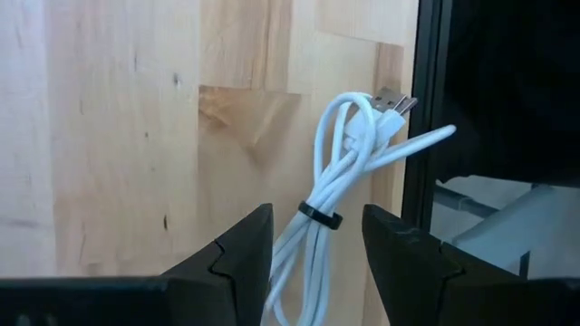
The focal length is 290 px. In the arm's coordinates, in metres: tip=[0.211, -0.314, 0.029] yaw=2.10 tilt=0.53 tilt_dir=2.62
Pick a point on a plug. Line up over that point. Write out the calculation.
Plug: pixel (390, 117)
Going straight down, the gripper lands at: (319, 216)
Gap right in the image ~ 0.016 m
Gap up in the image ~ 0.036 m
Image right, in the arm's axes = (cos(yaw), sin(yaw)) = (cos(2.10), sin(2.10)) = (-0.505, 0.863)
Image up, in the arm's axes = (-sin(yaw), cos(yaw)) = (-0.863, -0.505)
Move = gap right * image right + gap up * image up = 0.016 * (-0.505, 0.863) + 0.036 * (-0.863, -0.505) = (-0.039, -0.004) m
New position = tip + move = (0.211, -0.314) + (-0.039, -0.004) = (0.172, -0.318) m
Length of the move = sqrt((-0.039)**2 + (-0.004)**2) = 0.039 m
Already lined up (within 0.02 m)? 0.039 >= 0.02, so no
